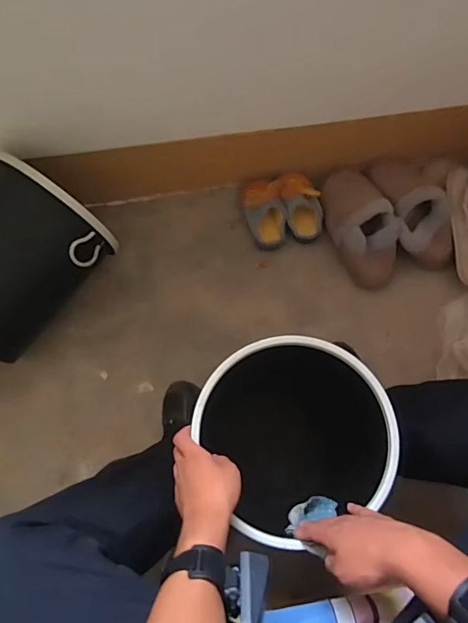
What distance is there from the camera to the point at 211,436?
2.851 feet

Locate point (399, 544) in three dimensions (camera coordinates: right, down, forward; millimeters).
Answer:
(157, 221, 414)

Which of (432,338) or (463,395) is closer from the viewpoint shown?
(463,395)

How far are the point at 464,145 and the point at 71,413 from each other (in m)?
1.061

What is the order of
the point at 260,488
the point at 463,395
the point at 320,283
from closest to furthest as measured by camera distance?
the point at 463,395, the point at 260,488, the point at 320,283

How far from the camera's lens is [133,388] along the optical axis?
0.913 metres

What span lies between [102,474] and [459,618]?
0.524m

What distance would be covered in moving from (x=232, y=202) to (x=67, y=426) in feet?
1.940

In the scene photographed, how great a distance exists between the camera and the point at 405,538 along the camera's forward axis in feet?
1.363

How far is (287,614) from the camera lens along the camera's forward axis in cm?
50.8

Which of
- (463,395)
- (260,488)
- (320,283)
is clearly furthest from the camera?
(320,283)

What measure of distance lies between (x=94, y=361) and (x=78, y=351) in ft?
0.131

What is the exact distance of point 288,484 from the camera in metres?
0.849

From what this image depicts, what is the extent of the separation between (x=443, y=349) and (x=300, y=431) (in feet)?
1.109

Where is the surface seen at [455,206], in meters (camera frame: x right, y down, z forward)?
(0.461, -0.216, 0.963)

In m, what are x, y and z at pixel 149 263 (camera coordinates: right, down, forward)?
(-0.177, -0.096, 0.960)

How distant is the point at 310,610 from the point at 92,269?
720 mm

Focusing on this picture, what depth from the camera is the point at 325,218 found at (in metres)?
1.001

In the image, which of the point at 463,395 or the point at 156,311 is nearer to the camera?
the point at 463,395

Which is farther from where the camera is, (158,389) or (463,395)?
(158,389)

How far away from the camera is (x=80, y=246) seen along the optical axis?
824mm

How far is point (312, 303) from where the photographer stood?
0.941 m

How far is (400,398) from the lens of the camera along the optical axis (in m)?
0.635
